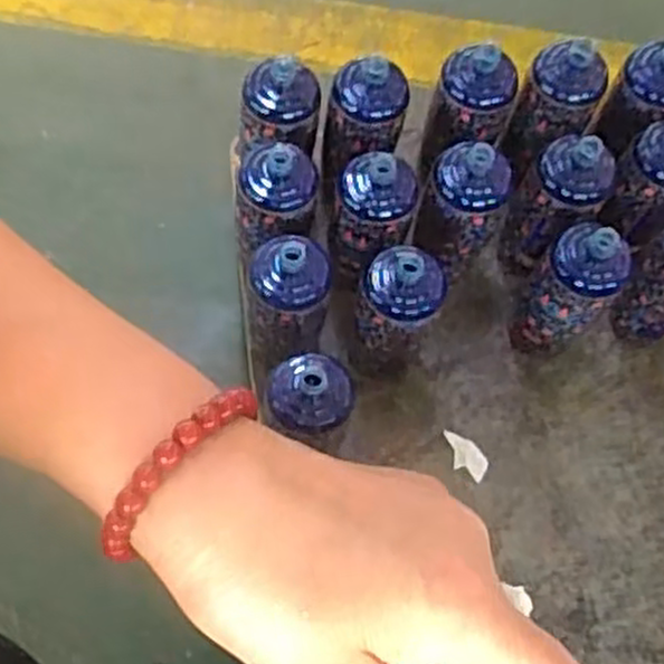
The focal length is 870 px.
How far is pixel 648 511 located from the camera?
94.5cm

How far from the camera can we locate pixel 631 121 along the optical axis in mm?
994

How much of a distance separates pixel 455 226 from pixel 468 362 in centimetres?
16.0

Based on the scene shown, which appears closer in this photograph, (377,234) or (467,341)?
(377,234)

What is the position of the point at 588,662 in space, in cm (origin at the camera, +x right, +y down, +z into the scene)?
(26.0, 33.6, 86.6)

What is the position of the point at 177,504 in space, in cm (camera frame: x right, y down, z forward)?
(-4.0, 4.5, 21.7)

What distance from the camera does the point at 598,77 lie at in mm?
992

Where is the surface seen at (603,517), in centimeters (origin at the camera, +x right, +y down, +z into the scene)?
(28.9, 20.0, 93.5)

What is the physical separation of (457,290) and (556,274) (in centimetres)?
13.9

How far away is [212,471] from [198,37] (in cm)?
115.9

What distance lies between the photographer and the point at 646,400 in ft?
3.277

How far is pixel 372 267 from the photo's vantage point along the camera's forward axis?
2.780 ft

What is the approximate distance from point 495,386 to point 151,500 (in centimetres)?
80.1

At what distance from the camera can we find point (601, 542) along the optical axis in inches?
36.41

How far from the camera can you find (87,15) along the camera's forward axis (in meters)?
1.264

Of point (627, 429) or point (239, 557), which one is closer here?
point (239, 557)

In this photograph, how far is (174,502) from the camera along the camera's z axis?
0.217 metres

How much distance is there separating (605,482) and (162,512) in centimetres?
81.7

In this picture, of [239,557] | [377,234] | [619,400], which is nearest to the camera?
[239,557]

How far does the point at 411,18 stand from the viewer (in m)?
1.340

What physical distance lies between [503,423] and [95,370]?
2.555ft

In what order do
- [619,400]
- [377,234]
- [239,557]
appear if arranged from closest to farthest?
[239,557], [377,234], [619,400]
